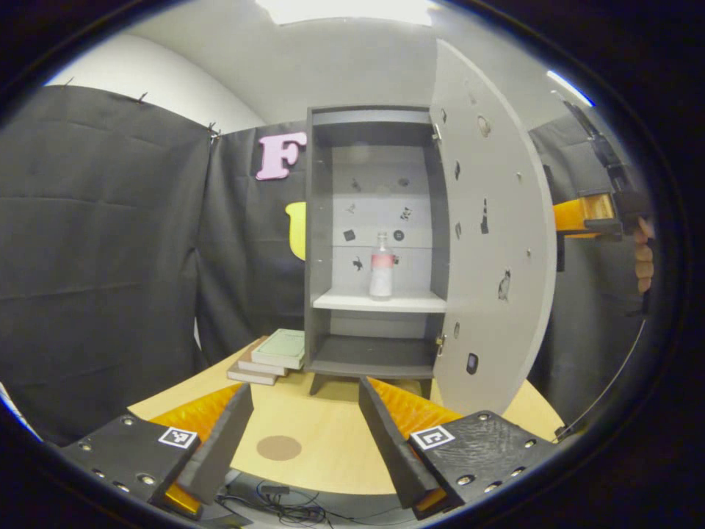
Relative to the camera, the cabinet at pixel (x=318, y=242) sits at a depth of 0.64 meters.
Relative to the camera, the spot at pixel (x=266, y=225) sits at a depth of 1.05 meters.
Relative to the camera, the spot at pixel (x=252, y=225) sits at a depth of 1.05 meters.
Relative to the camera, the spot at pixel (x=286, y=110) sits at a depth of 2.06 meters.
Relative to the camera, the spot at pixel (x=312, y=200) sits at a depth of 0.57 meters.
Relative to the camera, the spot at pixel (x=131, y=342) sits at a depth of 0.60 meters.
